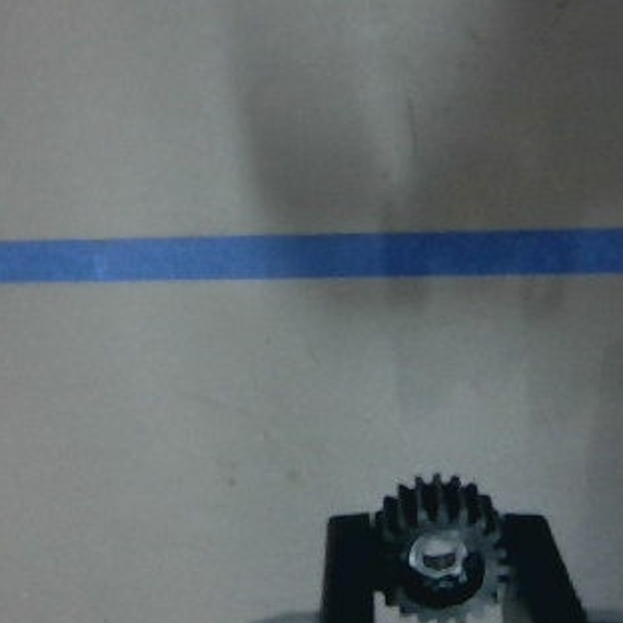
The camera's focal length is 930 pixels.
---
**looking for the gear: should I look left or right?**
right

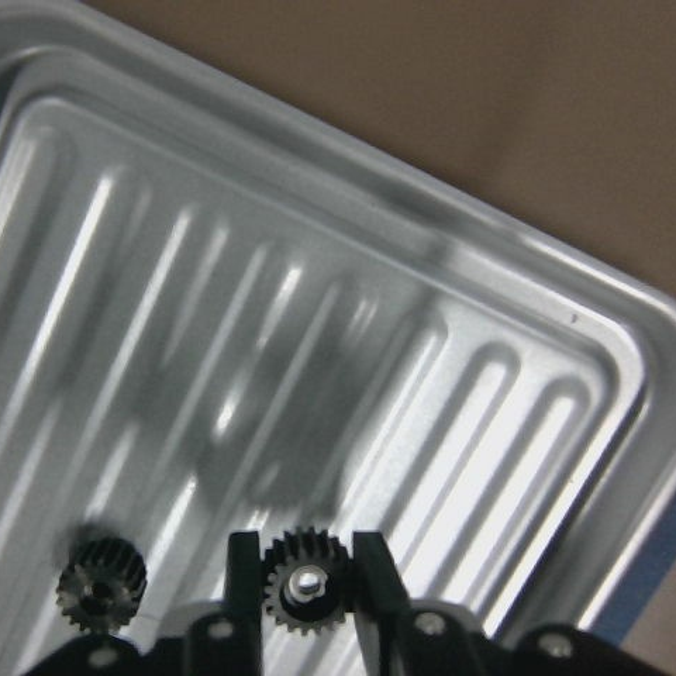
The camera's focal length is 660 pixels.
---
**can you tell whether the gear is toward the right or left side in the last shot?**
left

